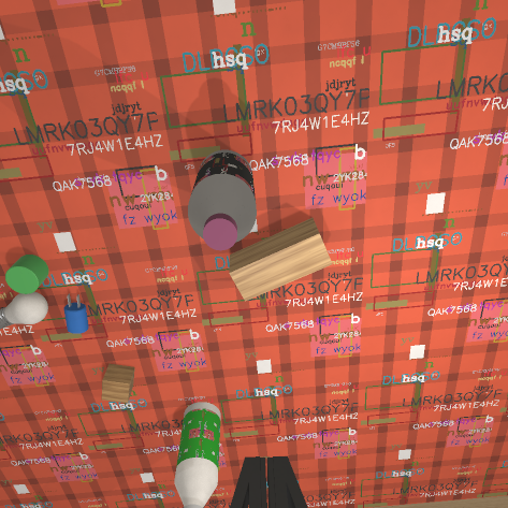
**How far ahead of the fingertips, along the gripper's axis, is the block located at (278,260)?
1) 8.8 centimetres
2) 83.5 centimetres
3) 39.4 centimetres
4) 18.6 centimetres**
3)

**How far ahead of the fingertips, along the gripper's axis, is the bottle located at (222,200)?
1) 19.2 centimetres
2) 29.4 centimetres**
2)

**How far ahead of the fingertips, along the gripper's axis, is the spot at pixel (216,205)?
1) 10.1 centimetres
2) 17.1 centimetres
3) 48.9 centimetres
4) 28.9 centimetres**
4)

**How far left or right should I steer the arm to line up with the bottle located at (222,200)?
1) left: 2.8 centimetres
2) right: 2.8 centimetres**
1)

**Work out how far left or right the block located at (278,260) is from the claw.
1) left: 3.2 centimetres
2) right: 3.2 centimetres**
2)

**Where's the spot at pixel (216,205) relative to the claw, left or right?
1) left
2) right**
1)

